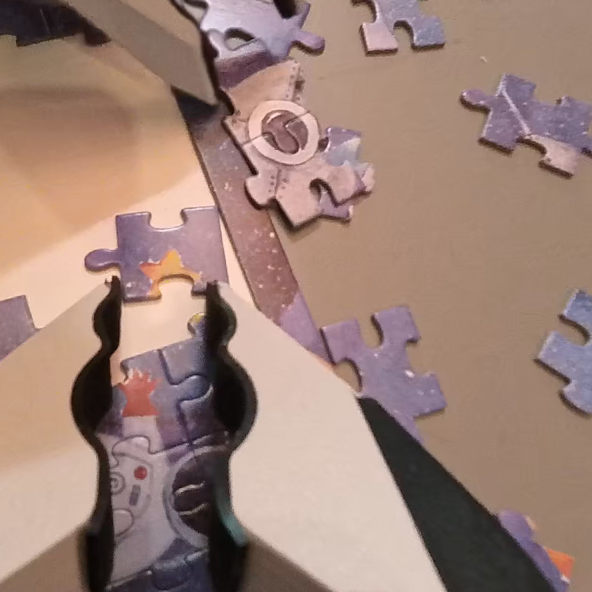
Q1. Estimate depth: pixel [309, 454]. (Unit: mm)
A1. 83

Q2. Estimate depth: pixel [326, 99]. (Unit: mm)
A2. 189

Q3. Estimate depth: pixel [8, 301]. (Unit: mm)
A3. 140

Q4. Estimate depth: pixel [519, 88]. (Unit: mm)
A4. 206

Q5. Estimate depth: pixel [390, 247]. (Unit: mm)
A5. 179

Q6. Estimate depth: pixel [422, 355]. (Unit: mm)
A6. 170

